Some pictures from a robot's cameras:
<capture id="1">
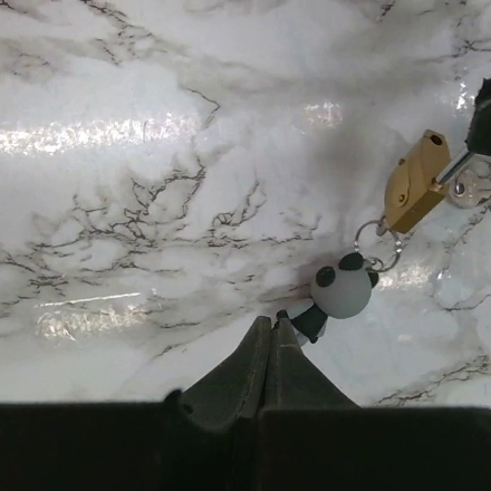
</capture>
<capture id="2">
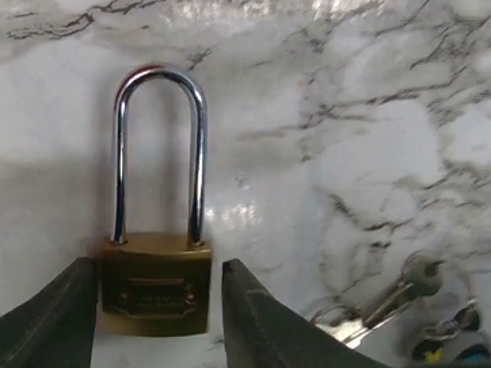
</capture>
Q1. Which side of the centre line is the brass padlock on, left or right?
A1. left

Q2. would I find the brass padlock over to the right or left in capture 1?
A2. right

